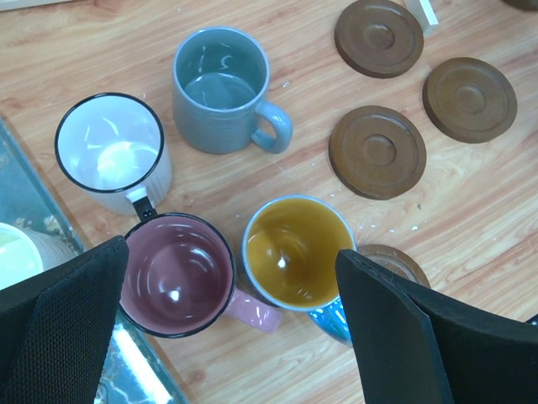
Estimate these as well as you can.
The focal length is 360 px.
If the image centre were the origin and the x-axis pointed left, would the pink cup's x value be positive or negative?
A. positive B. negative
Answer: A
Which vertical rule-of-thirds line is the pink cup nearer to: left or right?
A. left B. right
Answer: A
